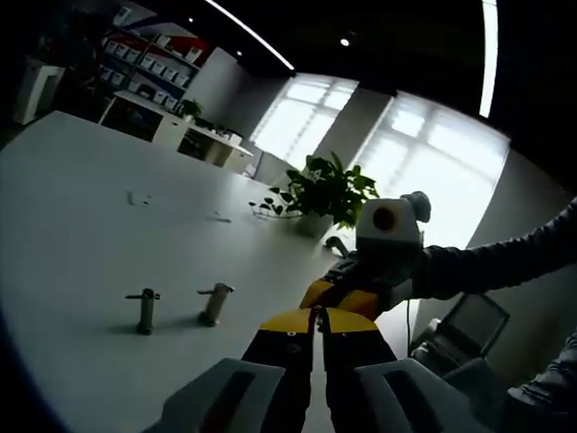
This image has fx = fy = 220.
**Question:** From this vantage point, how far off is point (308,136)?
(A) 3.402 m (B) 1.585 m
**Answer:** A

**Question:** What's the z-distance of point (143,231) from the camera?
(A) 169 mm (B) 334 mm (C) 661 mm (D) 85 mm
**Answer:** B

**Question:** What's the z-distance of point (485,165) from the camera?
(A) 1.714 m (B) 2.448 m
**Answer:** A

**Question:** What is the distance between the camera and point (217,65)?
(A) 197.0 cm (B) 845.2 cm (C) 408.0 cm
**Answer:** C

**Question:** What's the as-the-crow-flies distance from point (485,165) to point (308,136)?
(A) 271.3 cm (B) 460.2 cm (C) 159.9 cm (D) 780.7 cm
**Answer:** A

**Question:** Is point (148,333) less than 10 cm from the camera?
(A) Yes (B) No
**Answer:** B

